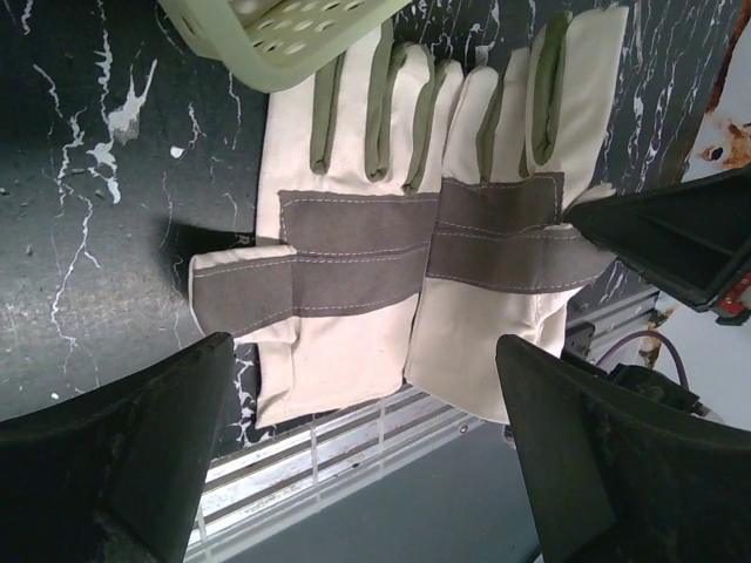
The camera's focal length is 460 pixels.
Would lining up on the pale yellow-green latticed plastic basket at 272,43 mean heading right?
no

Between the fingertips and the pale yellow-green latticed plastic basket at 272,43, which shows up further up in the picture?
The pale yellow-green latticed plastic basket at 272,43 is further up in the picture.

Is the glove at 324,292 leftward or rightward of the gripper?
Left for the glove at 324,292.

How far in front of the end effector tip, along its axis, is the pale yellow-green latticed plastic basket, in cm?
About 10 cm.

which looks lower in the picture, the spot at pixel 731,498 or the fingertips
In the picture, the spot at pixel 731,498 appears lower than the fingertips.

